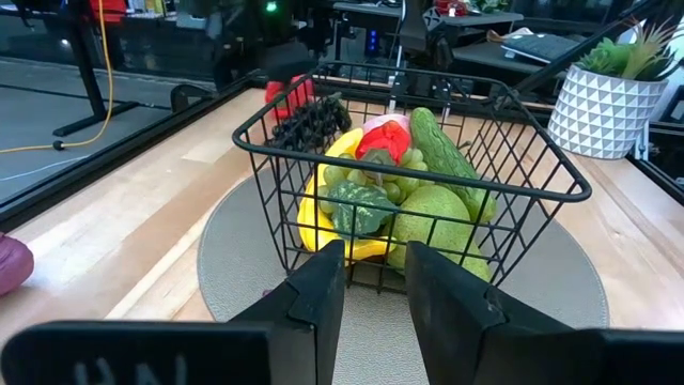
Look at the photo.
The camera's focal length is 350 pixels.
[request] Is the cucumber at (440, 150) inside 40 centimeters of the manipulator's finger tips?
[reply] Yes.
